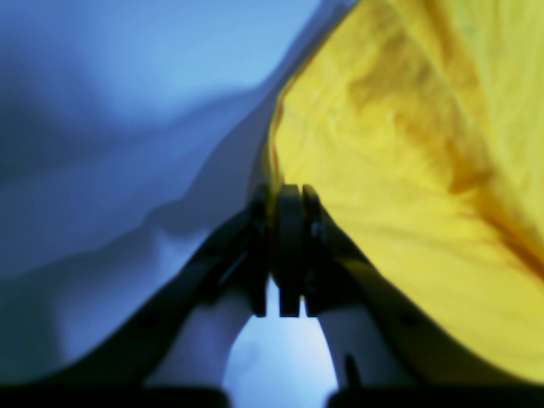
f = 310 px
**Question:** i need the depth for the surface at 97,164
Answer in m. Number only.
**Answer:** 0.129

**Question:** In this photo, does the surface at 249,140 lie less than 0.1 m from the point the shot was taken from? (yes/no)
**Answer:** No.

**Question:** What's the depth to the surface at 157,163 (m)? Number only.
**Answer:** 0.135

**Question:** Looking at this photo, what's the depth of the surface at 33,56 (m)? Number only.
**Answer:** 0.123

